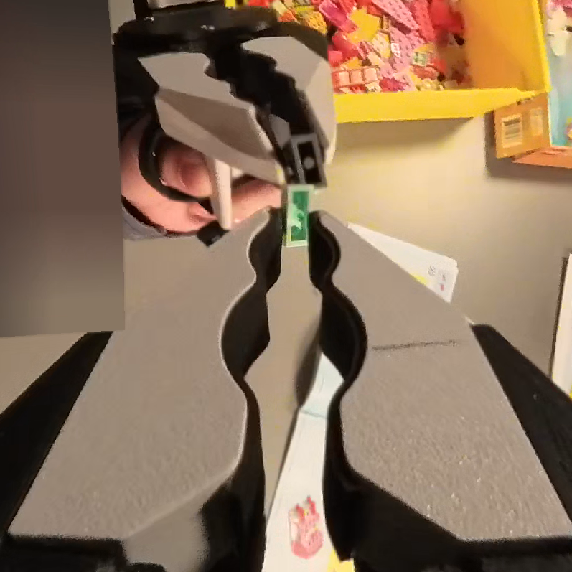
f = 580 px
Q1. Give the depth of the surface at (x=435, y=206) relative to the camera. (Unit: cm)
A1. 60.1

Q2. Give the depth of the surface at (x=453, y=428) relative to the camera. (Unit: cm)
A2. 7.8

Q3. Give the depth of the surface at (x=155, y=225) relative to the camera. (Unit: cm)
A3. 30.7

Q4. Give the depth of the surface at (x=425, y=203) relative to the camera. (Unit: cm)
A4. 59.8

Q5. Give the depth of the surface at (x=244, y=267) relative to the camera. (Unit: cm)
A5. 11.1

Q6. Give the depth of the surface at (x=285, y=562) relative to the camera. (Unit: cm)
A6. 53.3

